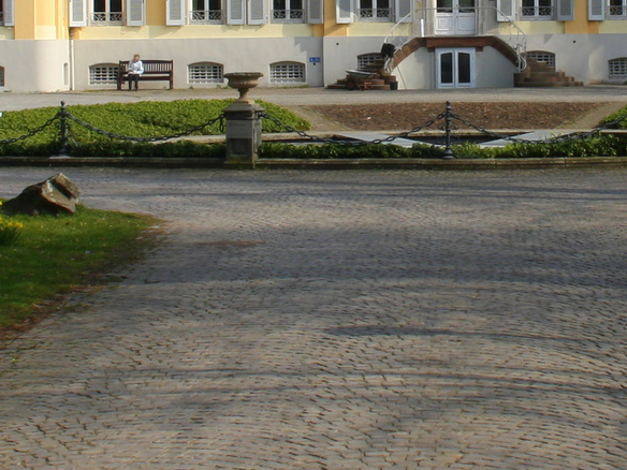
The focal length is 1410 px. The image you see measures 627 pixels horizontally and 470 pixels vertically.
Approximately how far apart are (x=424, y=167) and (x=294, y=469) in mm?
12485

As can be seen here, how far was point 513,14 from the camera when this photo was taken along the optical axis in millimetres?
35960

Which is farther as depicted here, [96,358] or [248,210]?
[248,210]

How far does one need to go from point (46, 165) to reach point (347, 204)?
6356 millimetres

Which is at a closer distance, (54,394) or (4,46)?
(54,394)

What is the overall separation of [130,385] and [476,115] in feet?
60.8

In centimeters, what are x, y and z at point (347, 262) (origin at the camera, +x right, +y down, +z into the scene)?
(27, 21, 1112)

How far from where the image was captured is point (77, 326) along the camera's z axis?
922 centimetres

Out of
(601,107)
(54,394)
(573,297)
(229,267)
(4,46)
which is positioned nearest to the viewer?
(54,394)

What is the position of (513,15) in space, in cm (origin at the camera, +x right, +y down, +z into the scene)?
(516, -567, 3596)

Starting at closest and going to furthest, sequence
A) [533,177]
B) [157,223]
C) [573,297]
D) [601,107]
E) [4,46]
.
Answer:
[573,297], [157,223], [533,177], [601,107], [4,46]

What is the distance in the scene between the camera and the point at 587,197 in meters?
14.9

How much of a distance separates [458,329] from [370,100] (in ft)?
66.2

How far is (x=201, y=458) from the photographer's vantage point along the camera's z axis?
609 centimetres

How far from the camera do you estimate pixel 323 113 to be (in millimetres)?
26435

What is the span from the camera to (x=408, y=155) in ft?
61.3

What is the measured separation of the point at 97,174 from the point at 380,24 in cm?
1857

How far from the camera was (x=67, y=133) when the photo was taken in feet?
67.0

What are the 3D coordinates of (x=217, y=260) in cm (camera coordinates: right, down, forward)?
(-76, 19, 1154)

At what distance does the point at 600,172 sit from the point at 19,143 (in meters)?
8.37

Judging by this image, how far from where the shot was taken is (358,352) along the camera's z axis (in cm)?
795

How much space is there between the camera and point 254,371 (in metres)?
7.62

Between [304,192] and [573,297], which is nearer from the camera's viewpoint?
[573,297]
